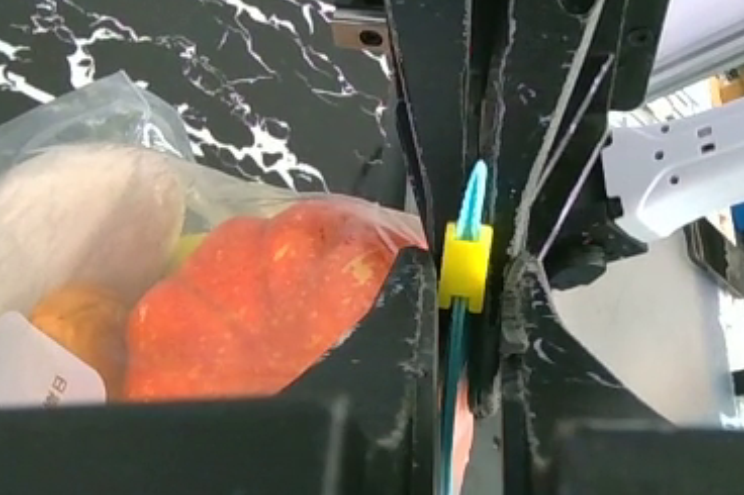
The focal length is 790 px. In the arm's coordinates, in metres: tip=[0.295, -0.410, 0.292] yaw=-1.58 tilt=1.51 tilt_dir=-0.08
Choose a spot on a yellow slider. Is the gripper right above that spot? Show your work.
Yellow slider: pixel (468, 265)
Going straight down, the gripper lands at: (478, 269)
Gap right in the image ≈ -0.009 m
Gap up in the image ≈ -0.005 m
Image right, in the arm's axes = (cos(yaw), sin(yaw)) = (cos(-1.58), sin(-1.58)) = (-0.009, -1.000)
Image up, in the arm's axes = (-sin(yaw), cos(yaw)) = (1.000, -0.009)
Move = gap right * image right + gap up * image up = -0.009 * (-0.009, -1.000) + (-0.005) * (1.000, -0.009) = (-0.005, 0.009) m
New position = tip + move = (0.295, -0.410) + (-0.005, 0.009) = (0.290, -0.401) m
Length of the move = sqrt((-0.005)^2 + 0.009^2) = 0.010 m
Lined up (within 0.02 m)? 0.010 < 0.02, so yes
